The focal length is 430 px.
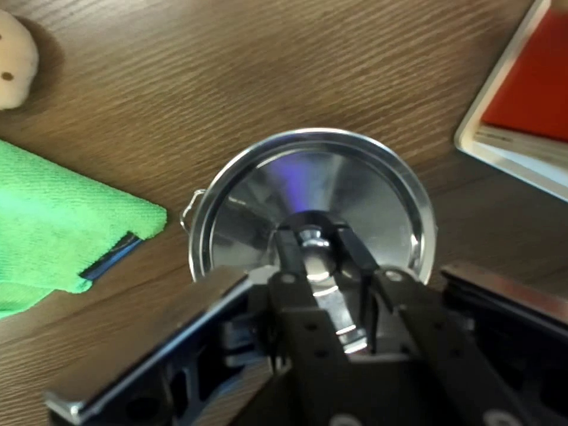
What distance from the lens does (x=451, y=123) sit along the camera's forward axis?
0.876 feet

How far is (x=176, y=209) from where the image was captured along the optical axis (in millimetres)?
282

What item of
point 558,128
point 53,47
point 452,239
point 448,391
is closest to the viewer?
point 448,391

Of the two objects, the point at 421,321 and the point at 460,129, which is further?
the point at 460,129

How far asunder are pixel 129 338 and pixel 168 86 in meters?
0.193

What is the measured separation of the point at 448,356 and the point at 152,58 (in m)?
0.227

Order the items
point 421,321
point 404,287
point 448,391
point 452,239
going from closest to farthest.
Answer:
1. point 448,391
2. point 421,321
3. point 404,287
4. point 452,239

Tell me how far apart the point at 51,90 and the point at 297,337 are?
0.776 ft

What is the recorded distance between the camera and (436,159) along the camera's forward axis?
274 mm

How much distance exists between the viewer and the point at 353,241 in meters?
0.162

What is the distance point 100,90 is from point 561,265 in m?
0.313

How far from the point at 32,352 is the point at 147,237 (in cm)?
14.0

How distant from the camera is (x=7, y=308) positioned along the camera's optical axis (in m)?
0.298

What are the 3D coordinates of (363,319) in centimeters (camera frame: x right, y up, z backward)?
(2.5, -3.4, -14.2)

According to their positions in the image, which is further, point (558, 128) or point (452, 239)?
point (452, 239)

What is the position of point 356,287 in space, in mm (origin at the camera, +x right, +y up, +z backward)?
(24, -25, -147)

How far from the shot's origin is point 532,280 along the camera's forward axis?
30.2 cm

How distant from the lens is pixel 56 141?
266mm

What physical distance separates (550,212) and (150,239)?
0.843 feet

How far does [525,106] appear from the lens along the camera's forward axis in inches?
8.60

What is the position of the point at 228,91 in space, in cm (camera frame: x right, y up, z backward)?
(-3.3, 7.3, -25.8)

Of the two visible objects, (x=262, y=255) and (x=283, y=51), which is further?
(x=283, y=51)

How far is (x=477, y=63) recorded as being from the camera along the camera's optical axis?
25.5cm
